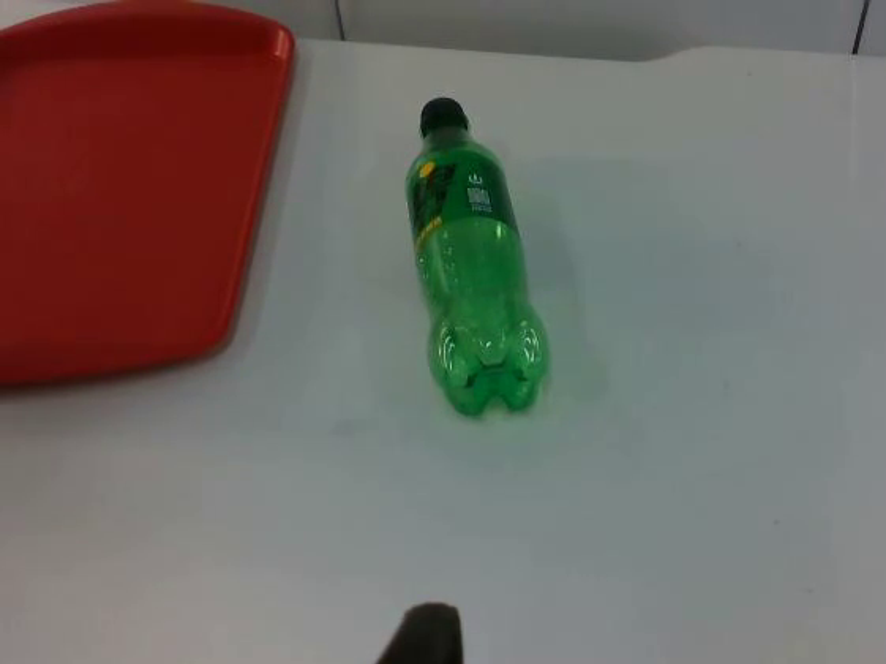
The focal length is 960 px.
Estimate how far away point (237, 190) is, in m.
0.630
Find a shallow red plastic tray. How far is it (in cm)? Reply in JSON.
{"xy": [142, 106], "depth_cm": 69.7}
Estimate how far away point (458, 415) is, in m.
0.508
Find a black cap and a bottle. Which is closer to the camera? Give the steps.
Black cap: at (439, 111), depth ≈ 60.8 cm
Bottle: at (485, 340), depth ≈ 47.7 cm
Comparison: 47.7 < 60.8
Answer: bottle
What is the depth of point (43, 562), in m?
0.463
